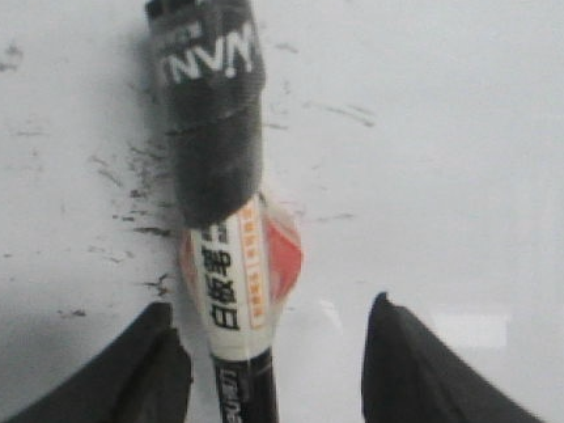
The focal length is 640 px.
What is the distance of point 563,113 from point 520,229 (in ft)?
0.103

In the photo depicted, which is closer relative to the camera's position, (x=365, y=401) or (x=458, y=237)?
(x=365, y=401)

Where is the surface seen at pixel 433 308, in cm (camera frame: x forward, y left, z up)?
(17.5, -4.1, -2.6)

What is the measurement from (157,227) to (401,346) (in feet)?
0.249

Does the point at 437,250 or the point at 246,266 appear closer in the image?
the point at 246,266

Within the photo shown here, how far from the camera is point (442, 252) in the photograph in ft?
0.548

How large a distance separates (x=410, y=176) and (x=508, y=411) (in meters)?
0.080

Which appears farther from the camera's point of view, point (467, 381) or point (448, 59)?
point (448, 59)

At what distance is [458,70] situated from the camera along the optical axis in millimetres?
143

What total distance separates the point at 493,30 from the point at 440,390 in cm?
8.4

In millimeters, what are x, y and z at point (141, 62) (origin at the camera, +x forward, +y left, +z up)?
(140, 31, 33)

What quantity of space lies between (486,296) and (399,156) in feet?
0.163

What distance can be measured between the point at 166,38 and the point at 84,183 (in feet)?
0.178

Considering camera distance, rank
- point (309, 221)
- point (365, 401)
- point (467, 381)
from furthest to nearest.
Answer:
point (309, 221) → point (365, 401) → point (467, 381)

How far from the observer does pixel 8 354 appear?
177 millimetres

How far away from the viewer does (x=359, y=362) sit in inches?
7.21

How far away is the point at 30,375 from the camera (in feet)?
0.593

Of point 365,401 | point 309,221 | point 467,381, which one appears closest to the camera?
point 467,381

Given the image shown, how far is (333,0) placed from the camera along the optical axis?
13.5 centimetres

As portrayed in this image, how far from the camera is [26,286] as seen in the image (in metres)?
0.167

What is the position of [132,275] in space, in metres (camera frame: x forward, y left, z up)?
(0.166, 0.039, -0.017)

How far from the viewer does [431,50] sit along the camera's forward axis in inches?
5.55

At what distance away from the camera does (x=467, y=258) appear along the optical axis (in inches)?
6.62
